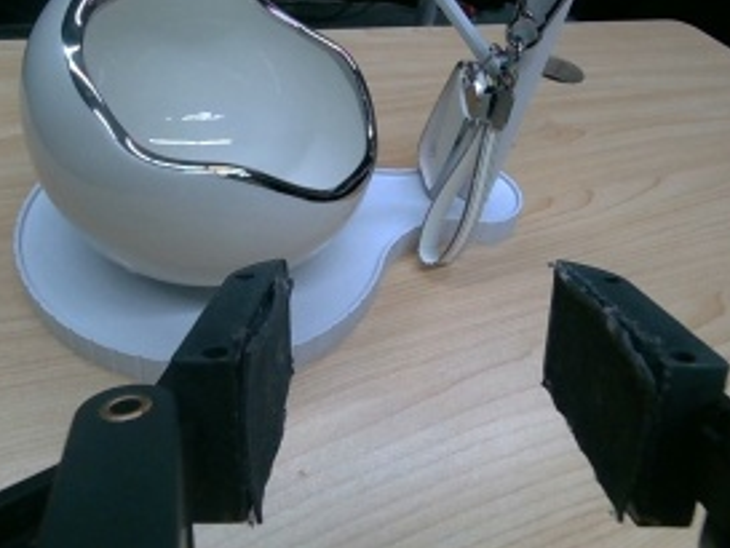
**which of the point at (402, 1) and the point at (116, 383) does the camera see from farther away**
point at (402, 1)

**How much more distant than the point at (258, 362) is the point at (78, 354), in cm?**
15.2

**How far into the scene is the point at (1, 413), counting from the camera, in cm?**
21.1

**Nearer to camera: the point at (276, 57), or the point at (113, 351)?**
point at (113, 351)

